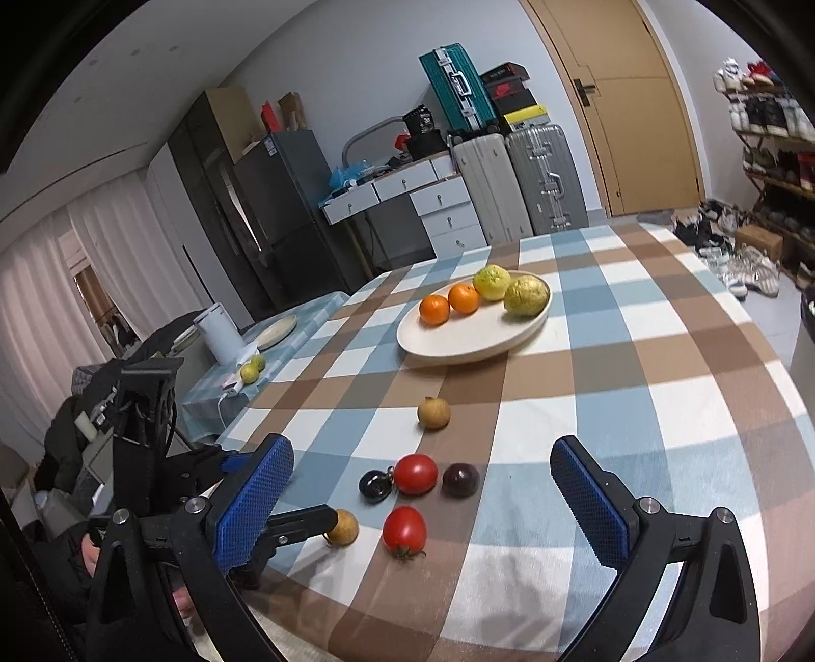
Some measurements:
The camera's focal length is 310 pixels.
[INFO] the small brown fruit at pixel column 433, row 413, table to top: 1.0 in
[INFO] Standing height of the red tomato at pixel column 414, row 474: 1.1 in
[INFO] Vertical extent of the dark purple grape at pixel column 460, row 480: 0.9 in
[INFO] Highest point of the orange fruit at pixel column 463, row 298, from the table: 1.6 in
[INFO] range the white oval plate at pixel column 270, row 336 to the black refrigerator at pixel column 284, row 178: 62.3 in
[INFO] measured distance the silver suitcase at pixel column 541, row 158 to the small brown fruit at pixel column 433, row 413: 69.8 in
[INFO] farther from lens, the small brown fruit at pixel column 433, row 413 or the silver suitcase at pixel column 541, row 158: The silver suitcase
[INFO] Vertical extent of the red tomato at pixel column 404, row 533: 1.0 in
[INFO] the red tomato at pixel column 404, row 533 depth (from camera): 6.8 in
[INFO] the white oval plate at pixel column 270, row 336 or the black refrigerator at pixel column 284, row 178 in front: The white oval plate
